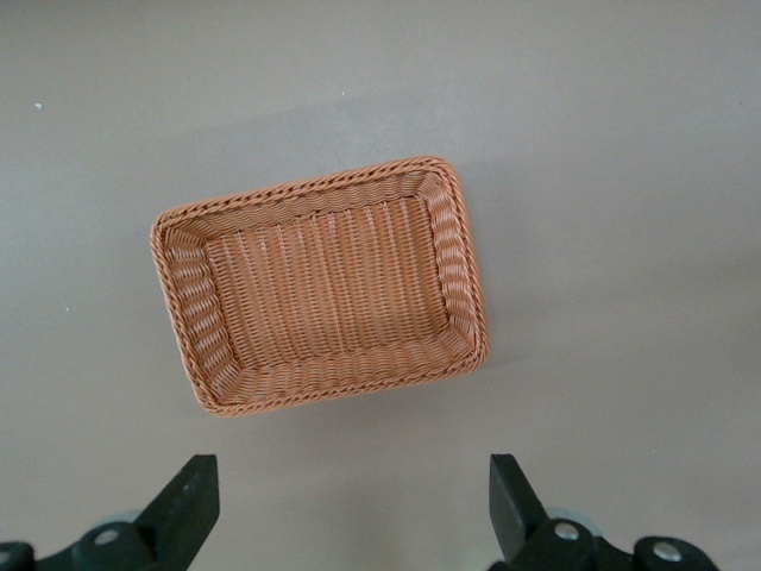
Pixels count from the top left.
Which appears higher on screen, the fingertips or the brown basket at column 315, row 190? In the photo, the brown basket at column 315, row 190 appears higher than the fingertips.
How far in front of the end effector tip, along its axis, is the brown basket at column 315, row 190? 330 mm more.
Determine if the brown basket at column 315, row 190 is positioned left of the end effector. yep
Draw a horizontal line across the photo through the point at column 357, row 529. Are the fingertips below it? Nope.
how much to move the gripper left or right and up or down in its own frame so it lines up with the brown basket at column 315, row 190 You'd move 62 mm left and 138 mm up.
